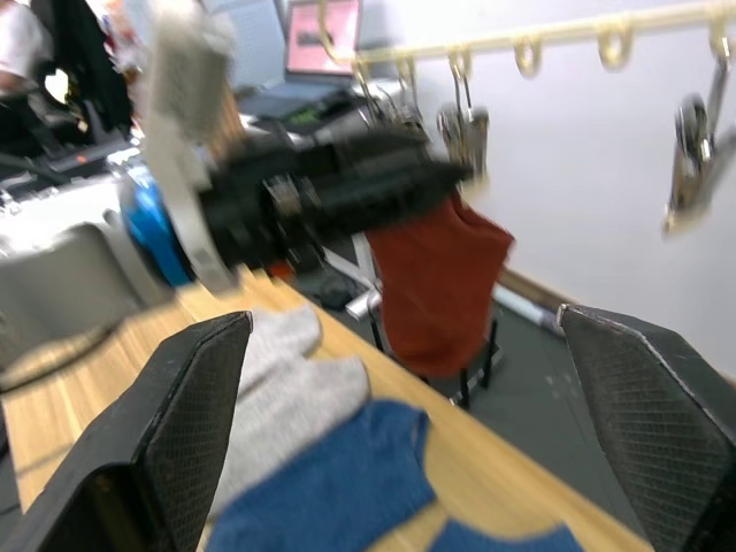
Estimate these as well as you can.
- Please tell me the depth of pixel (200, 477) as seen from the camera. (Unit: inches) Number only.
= 2.9
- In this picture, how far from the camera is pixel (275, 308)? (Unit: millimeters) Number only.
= 496
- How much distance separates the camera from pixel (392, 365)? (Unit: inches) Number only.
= 15.9
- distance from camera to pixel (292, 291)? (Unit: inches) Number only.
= 20.4
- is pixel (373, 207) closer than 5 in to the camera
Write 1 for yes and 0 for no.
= 0
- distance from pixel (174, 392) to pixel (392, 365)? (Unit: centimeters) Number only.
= 34.7
